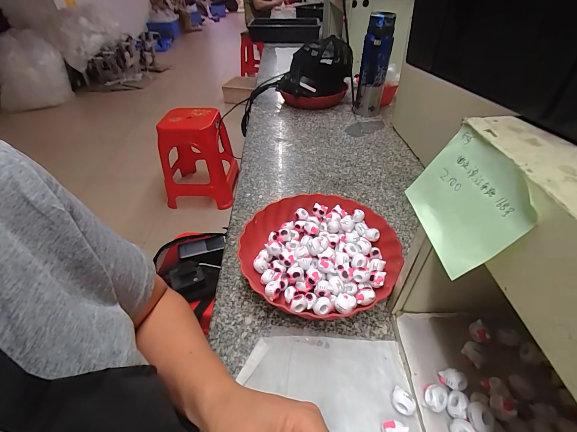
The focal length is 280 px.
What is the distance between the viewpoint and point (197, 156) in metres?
2.219

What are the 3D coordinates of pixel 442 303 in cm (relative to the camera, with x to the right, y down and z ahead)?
(19.5, 11.1, 36.1)

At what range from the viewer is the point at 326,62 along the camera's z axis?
1054mm

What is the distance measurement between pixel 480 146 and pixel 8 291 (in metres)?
0.301

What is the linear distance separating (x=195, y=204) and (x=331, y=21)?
171.6cm

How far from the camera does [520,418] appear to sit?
10.67 inches

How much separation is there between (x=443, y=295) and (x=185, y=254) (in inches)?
25.41

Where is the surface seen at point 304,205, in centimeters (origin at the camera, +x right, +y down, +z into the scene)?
(3.0, -2.0, 52.8)

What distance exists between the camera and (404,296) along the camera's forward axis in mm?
352

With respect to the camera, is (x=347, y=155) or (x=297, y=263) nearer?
(x=297, y=263)

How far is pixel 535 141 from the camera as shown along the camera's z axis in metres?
0.185

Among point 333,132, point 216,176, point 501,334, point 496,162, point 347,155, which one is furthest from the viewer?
point 216,176

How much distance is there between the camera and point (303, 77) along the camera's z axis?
3.242 feet

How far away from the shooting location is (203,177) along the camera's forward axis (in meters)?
2.299

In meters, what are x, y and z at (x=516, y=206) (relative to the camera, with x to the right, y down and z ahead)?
(0.132, -0.006, 0.165)

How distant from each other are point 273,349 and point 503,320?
287 millimetres

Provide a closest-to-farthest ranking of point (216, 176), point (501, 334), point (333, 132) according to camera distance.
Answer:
point (501, 334)
point (333, 132)
point (216, 176)

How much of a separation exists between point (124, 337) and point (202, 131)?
5.169ft

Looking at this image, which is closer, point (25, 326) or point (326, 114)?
point (25, 326)

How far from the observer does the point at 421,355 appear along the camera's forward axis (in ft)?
1.116

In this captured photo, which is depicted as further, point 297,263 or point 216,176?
point 216,176

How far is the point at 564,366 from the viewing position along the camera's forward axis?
13.8 centimetres

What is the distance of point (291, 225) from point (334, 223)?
0.084 m
